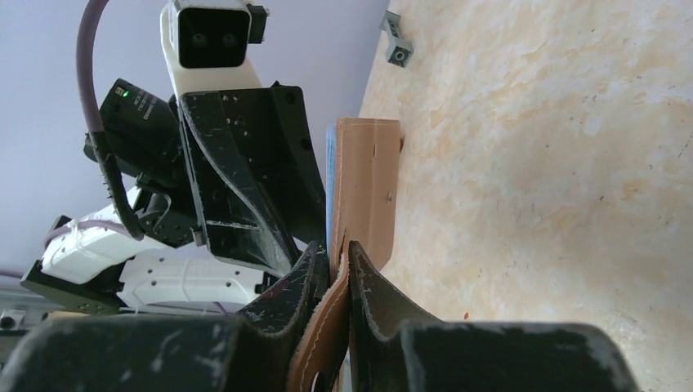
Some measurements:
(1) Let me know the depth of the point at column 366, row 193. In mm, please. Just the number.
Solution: 158
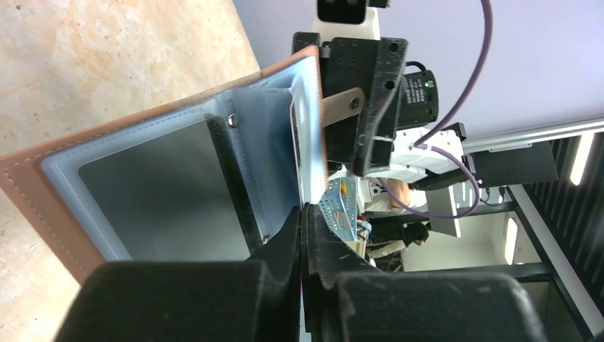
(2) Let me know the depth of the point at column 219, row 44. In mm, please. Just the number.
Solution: 515
